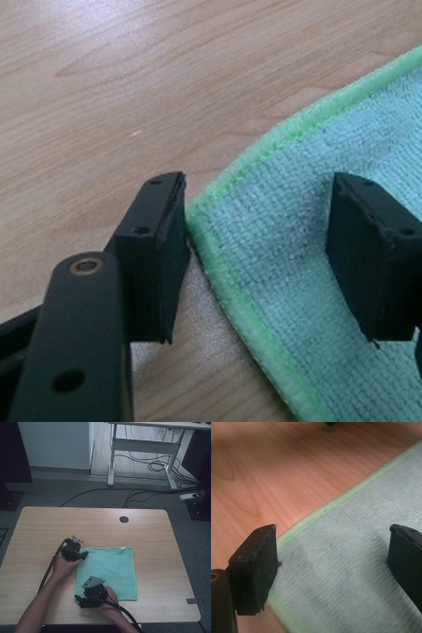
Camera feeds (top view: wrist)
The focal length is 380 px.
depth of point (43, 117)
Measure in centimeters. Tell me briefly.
Looks like 13.0 centimeters.
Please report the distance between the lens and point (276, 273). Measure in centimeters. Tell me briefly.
Estimated at 9.4 centimeters.
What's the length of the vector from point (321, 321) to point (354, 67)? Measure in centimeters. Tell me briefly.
About 9.5 centimeters apart.
